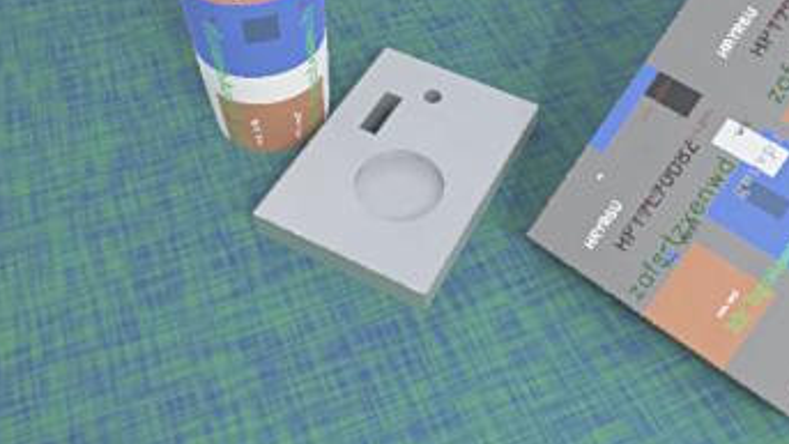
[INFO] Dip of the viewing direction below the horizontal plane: 55°
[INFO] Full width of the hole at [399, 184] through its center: 4 cm
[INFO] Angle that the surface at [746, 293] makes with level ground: 34°
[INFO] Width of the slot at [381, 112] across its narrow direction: 1 cm
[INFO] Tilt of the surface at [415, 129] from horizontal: 0°
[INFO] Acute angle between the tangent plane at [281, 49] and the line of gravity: 1°
